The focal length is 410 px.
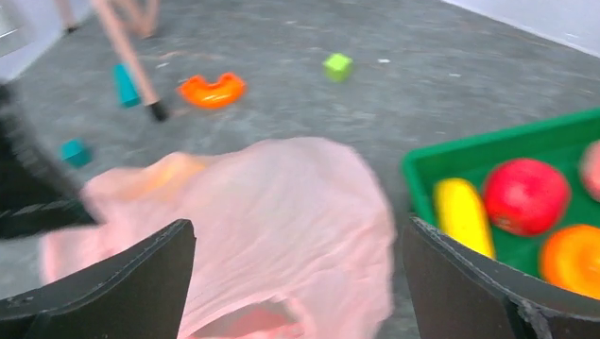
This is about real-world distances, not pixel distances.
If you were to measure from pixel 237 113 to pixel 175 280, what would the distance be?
44.8 centimetres

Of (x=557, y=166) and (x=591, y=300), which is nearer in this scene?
(x=591, y=300)

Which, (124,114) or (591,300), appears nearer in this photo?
(591,300)

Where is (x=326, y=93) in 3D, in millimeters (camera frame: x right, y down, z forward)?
(36, -104, 560)

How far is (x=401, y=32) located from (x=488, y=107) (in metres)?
0.170

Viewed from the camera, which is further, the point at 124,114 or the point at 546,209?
the point at 124,114

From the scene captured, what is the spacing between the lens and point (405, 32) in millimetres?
599

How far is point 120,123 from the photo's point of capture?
566 mm

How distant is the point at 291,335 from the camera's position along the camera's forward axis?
11.68 inches

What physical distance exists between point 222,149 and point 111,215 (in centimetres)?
19.8

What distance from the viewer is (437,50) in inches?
22.73

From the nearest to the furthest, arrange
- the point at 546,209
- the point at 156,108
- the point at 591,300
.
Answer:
the point at 591,300 → the point at 546,209 → the point at 156,108

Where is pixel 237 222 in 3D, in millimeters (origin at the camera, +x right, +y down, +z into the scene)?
(-51, 43, 330)

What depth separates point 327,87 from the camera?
0.564m

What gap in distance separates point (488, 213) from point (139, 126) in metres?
0.452

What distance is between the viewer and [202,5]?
66.6 cm

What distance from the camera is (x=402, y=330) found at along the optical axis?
0.408 meters

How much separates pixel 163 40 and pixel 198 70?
9.2 centimetres

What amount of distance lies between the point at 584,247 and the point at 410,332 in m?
0.182

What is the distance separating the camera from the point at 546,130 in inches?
17.28

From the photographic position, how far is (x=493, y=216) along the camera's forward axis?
41.4cm

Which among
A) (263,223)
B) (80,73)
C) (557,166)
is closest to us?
(263,223)

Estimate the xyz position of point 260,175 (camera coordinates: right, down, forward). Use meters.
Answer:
(-0.034, 0.005, 0.352)
